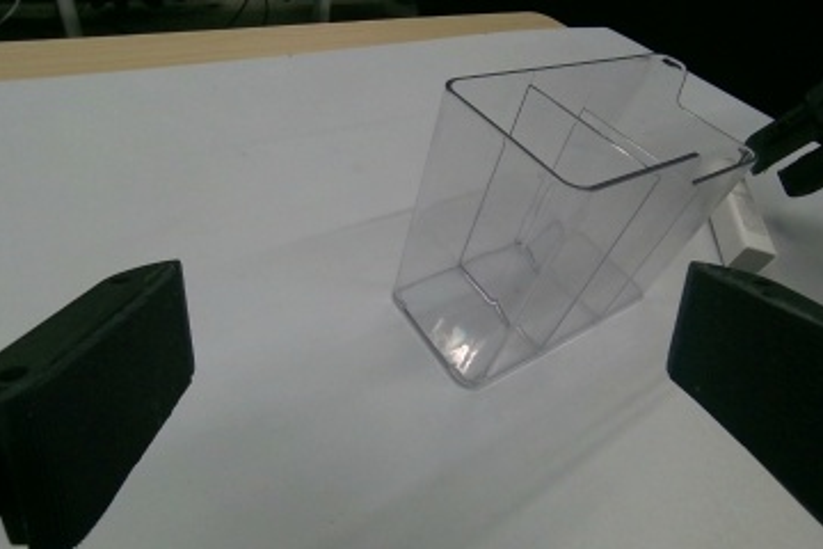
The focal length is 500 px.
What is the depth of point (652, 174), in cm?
14.5
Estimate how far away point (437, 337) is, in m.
0.205
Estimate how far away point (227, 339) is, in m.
0.197
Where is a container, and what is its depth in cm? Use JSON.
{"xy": [563, 241], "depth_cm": 14.1}
